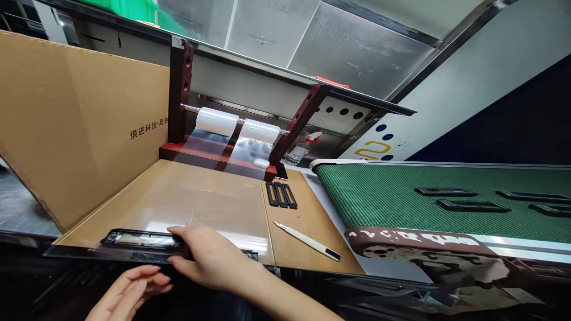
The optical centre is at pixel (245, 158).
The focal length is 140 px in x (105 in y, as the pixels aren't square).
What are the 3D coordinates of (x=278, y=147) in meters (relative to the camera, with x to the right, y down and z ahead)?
(0.116, -0.049, 0.483)

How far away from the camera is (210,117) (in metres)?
0.398

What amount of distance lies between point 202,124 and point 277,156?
0.286 metres

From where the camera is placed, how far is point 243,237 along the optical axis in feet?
0.934

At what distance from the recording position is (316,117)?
60.0 centimetres

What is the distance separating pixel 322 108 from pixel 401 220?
21.03 inches

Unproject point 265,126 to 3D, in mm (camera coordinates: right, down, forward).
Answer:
(60, -126, 421)

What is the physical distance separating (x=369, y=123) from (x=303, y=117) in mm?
405

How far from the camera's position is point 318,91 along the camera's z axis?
0.350 meters

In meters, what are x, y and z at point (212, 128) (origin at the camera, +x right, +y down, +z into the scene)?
(-0.101, -0.121, 0.423)

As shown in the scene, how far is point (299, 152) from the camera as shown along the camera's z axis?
2.174 feet

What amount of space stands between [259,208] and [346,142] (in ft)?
1.915

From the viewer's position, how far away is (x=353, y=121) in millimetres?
610

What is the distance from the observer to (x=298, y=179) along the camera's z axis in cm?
58.3

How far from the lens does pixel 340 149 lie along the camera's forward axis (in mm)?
681

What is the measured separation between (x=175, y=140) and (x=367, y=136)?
0.852 m

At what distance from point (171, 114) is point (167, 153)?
0.165 metres

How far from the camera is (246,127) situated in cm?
41.9
